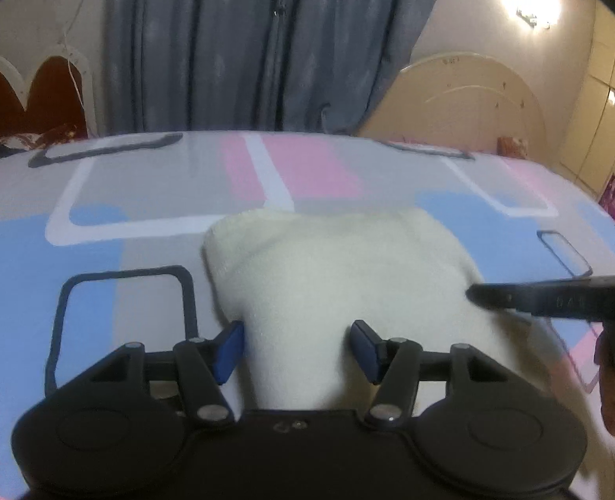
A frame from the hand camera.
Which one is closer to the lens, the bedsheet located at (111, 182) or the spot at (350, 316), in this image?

The spot at (350, 316)

